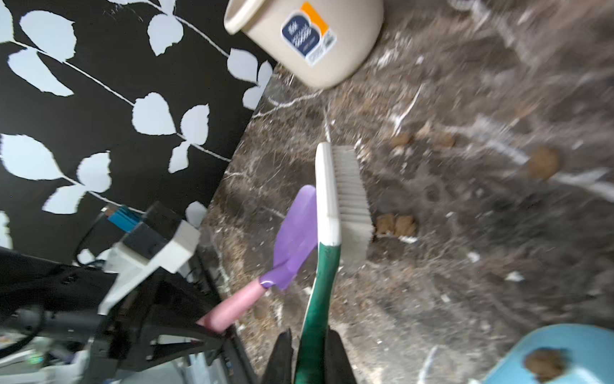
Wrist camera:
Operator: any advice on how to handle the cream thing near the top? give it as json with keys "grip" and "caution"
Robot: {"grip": "hold it steady around its sides", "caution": "keep it upright in case there's something inside"}
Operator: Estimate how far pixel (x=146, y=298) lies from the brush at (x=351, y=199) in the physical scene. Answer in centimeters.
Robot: 21.0
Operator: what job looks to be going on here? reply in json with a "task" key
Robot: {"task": "sweeping up small brown lumps with a brush and a scoop"}
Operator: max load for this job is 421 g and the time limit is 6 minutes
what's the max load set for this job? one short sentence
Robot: the max load is 421 g.
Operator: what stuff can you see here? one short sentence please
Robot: there's a green and white brush, a purple scoop with a pink handle, a cream container, part of a blue dish and some small brown lumps on a marbled surface.
